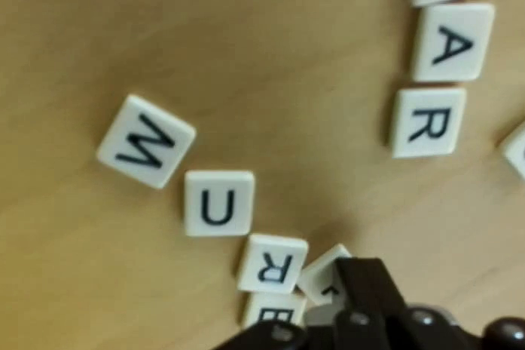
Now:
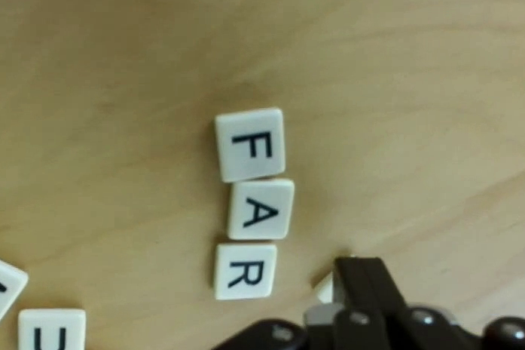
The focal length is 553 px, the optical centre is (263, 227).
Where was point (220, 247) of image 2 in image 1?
[401, 93]
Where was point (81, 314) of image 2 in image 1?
[249, 176]
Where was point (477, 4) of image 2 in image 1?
out of view
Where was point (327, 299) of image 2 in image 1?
[513, 157]
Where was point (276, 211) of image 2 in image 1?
[470, 44]
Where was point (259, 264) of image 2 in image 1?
[445, 112]
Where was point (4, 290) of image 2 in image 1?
[172, 145]
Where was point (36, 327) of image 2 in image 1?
[204, 190]
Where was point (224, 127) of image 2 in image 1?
out of view
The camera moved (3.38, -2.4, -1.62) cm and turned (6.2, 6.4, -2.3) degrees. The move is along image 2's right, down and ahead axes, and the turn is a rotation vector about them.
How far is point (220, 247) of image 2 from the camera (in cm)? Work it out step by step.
Match in image 1: (401, 93)
Lens distortion: small
Without the rotation = (401, 93) rotated by (-6.2, -6.4, 2.3) degrees = (339, 161)
Disparity in x = 339 − 220 = 119 px
Pixels from centre = 339 − 263 = 76 px
Depth = (focal length × move right − pixels from centre × move ahead) ÷ disparity = (553 × 3.38 − 76 × (-1.62)) ÷ 119 = (1869.14 − (-123.12)) ÷ 119 = 1992.26 ÷ 119 = 16.7 cm
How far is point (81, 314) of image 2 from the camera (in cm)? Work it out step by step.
Match in image 1: (249, 176)
Lens distortion: small
Without the rotation = (249, 176) rotated by (-6.2, -6.4, 2.3) degrees = (188, 234)
Disparity in x = 188 − 81 = 107 px
Pixels from centre = 188 − 263 = -75 px
Depth = (focal length × move right − pixels from centre × move ahead) ÷ disparity = (553 × 3.38 − (-75) × (-1.62)) ÷ 107 = (1869.14 − 121.5) ÷ 107 = 1747.64 ÷ 107 = 16.3 cm
